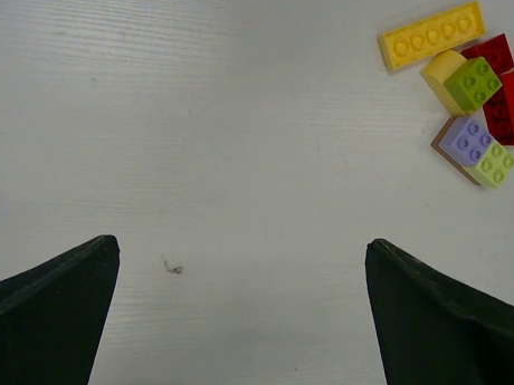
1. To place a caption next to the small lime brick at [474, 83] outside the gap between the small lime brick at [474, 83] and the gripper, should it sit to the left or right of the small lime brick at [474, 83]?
Right
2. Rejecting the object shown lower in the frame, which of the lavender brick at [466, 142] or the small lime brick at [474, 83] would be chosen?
The small lime brick
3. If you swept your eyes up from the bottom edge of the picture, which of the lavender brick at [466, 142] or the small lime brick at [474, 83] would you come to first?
The lavender brick
